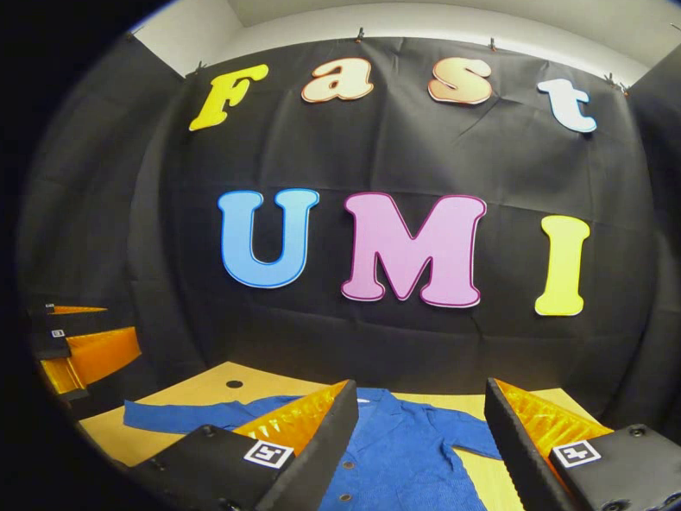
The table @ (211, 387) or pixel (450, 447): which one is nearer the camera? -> Closer: pixel (450, 447)
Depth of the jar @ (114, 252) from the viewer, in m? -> I don't see the jar anywhere in the frame.
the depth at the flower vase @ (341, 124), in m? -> I can't answer that: there isn't a flower vase in the photo.
